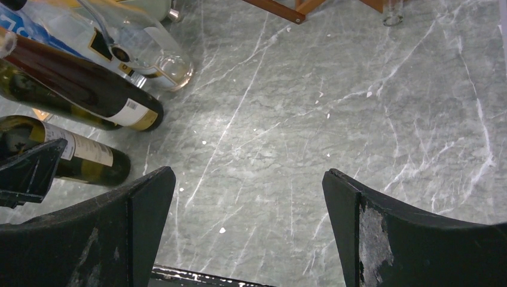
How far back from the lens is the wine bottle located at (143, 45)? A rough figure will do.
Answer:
0.40 m
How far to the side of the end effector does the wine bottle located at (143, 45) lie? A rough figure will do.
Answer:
0.17 m to the left
